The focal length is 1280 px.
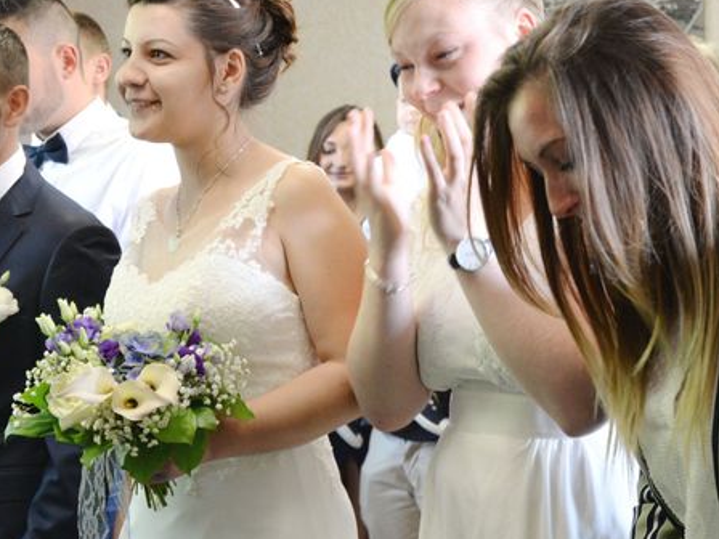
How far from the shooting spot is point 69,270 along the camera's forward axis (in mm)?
2522

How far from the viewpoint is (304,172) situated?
7.65 ft

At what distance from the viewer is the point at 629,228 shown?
4.25 ft

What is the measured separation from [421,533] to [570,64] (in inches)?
39.0

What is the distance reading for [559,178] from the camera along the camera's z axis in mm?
1407

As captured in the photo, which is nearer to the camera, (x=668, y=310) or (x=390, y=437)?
(x=668, y=310)

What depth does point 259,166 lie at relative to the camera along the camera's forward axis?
7.84 feet

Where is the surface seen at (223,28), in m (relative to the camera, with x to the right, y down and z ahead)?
(-0.25, -0.45, 2.39)

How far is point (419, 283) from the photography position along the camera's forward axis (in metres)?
2.09

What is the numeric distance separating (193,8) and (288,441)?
823 millimetres

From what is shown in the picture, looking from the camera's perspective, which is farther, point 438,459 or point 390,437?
point 390,437

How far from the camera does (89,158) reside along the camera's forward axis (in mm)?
3759

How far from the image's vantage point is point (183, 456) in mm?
2074

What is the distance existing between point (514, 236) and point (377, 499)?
2.44 metres

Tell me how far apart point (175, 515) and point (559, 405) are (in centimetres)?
80

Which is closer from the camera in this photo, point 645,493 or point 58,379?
point 645,493

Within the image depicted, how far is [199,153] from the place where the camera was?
2414mm

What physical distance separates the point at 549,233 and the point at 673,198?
11.5 inches

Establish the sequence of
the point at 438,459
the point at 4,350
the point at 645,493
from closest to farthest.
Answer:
the point at 645,493 < the point at 438,459 < the point at 4,350

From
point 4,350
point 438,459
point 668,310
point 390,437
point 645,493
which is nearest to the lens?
point 668,310

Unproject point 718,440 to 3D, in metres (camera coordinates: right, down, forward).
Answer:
(0.37, 0.18, 1.33)

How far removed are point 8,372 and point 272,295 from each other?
0.60 m

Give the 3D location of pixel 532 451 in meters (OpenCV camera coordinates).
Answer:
(0.27, 0.28, 1.97)
